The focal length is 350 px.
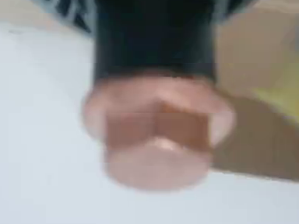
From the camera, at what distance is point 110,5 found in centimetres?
11.3

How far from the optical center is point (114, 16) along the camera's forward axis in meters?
0.111

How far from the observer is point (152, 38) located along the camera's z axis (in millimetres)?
106

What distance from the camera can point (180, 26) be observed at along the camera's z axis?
0.360ft

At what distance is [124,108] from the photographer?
0.332ft

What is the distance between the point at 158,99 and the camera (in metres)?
0.099

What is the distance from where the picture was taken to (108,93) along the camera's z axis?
4.00 inches

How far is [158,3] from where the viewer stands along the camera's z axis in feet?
0.358

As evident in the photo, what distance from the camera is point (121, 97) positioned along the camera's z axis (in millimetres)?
101
